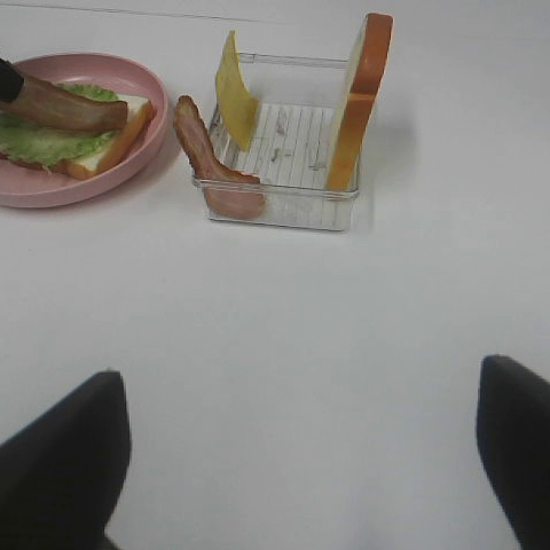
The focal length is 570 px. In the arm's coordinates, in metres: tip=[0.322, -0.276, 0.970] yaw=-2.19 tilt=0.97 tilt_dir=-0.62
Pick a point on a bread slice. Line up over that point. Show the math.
Bread slice: at (369, 54)
Where the gripper would land: below the picture
Offset right in the picture ≈ 0.059 m
Offset up in the picture ≈ 0.301 m
Picture right, in the arm's axes = (cos(yaw), sin(yaw)) = (cos(-2.19), sin(-2.19)) = (-0.580, -0.814)
Picture up, in the arm's axes = (-sin(yaw), cos(yaw)) = (0.814, -0.580)
Move = offset right × picture right + offset up × picture up = 0.059 × (-0.580, -0.814) + 0.301 × (0.814, -0.580) = (0.211, -0.223) m
Target = tip + move = (0.322, -0.276) + (0.211, -0.223) = (0.533, -0.499) m
Length of the move = √(0.211² + (-0.223)²) = 0.307 m
Lined up before the move (within 0.02 m)? 0.307 ≥ 0.02, so no
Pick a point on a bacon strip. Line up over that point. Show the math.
Bacon strip: at (46, 103)
Where the gripper would land: below the picture
Offset right in the picture ≈ -0.195 m
Offset up in the picture ≈ 0.332 m
Picture right, in the arm's axes = (cos(yaw), sin(yaw)) = (cos(-2.19), sin(-2.19)) = (-0.580, -0.814)
Picture up, in the arm's axes = (-sin(yaw), cos(yaw)) = (0.814, -0.580)
Move = offset right × picture right + offset up × picture up = -0.195 × (-0.580, -0.814) + 0.332 × (0.814, -0.580) = (0.383, -0.034) m
Target = tip + move = (0.322, -0.276) + (0.383, -0.034) = (0.705, -0.310) m
Length of the move = √(0.383² + (-0.034)²) = 0.385 m
Lined up before the move (within 0.02 m)? 0.385 ≥ 0.02, so no
